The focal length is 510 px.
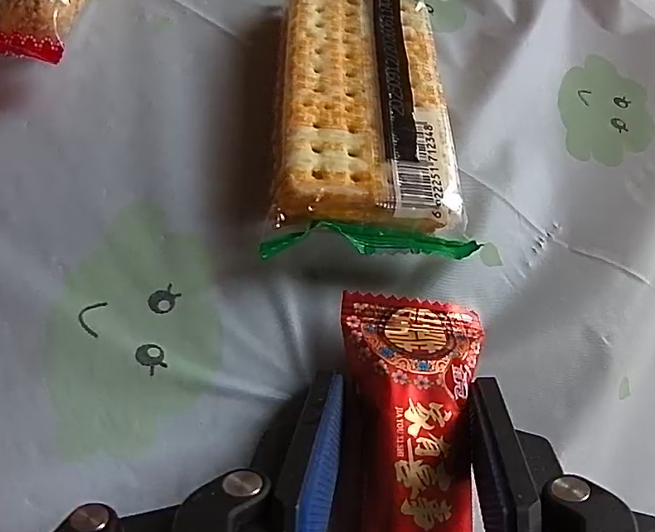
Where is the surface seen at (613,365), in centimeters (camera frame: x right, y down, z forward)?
(8.6, 3.1, 13.6)

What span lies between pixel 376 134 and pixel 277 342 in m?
0.061

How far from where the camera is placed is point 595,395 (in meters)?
0.131

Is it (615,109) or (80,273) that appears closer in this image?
(80,273)

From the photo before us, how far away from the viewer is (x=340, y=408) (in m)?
0.110

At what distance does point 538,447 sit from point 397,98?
3.96 inches

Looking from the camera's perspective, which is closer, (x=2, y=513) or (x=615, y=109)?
(x=2, y=513)

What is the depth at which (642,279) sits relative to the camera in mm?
150

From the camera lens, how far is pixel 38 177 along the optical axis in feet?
0.425

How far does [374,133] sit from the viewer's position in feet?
0.440

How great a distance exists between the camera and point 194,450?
0.111 metres

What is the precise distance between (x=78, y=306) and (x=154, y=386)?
0.029 meters

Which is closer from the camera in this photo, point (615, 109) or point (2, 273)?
point (2, 273)

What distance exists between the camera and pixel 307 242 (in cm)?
13.7

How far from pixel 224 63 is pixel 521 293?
119mm

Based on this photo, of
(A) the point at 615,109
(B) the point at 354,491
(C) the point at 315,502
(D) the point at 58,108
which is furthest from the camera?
(A) the point at 615,109

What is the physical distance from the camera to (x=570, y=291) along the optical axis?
145 mm

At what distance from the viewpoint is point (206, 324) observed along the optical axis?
0.124 metres

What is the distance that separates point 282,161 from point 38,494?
104 millimetres

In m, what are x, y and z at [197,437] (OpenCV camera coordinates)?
(-0.031, 0.040, 0.112)

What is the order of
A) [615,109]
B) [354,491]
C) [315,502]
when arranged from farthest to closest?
[615,109]
[354,491]
[315,502]

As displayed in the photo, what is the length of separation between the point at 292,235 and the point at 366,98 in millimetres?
47

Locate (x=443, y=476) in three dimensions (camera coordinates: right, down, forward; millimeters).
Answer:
(24, 46, 101)
